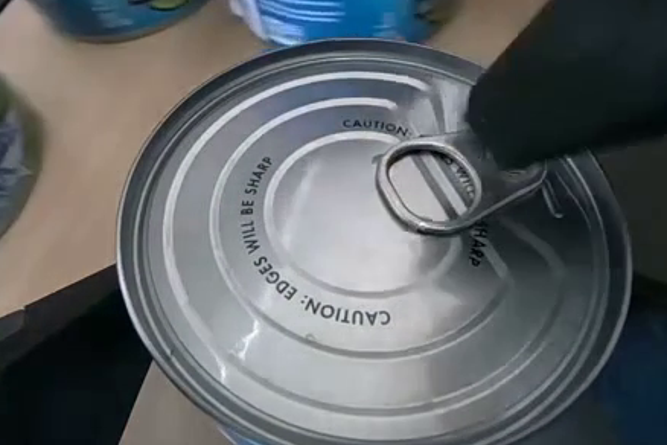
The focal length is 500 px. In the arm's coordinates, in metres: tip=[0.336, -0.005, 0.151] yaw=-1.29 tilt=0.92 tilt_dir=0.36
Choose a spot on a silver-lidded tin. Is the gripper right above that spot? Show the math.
Silver-lidded tin: at (355, 253)
Where the gripper would land: (360, 267)
Offset right in the image ≈ -0.001 m
Offset up in the image ≈ -0.009 m, after correcting for the viewing angle (in raw pixels, the point is above the landing spot)
Image right, in the arm's axes = (cos(yaw), sin(yaw)) = (cos(-1.29), sin(-1.29)) = (0.277, -0.961)
Image up, in the arm's axes = (-sin(yaw), cos(yaw)) = (0.961, 0.277)
Move = offset right × image right + offset up × image up = -0.001 × (0.277, -0.961) + (-0.009) × (0.961, 0.277) = (-0.009, -0.002) m
Goal = tip + move = (0.336, -0.005) + (-0.009, -0.002) = (0.327, -0.007) m
Distance to move = √((-0.009)² + (-0.002)²) = 0.009 m
Lined up (within 0.02 m)? 0.009 < 0.02, so yes
